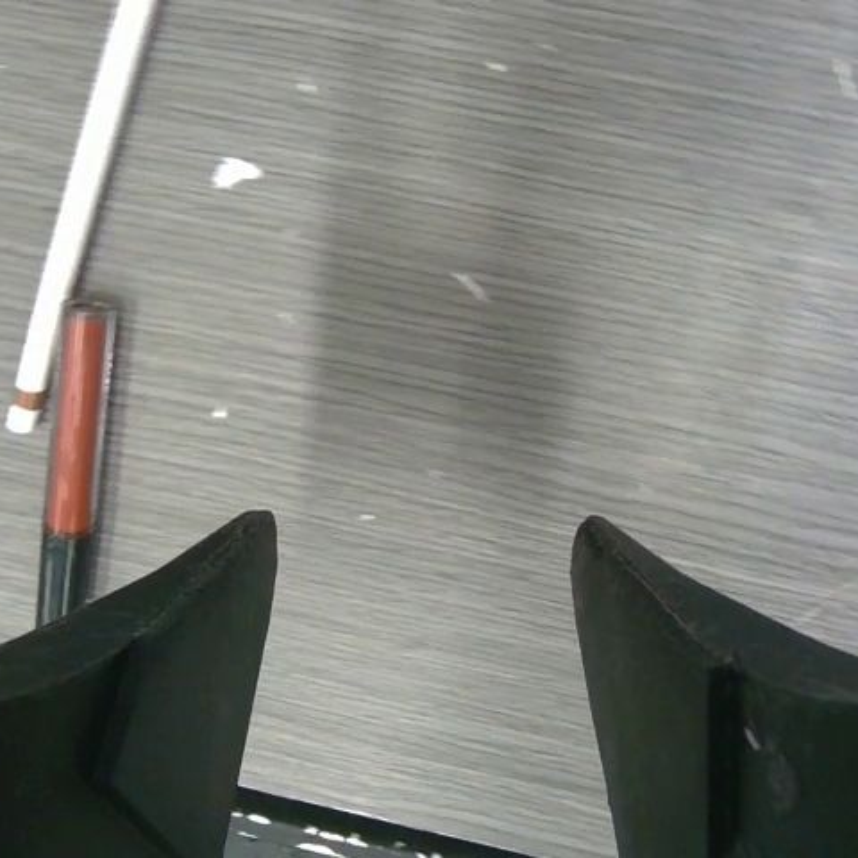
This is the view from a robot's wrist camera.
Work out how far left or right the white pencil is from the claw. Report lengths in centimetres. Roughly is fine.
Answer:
Left 10cm
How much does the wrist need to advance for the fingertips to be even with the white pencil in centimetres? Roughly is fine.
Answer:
Approx. 8cm
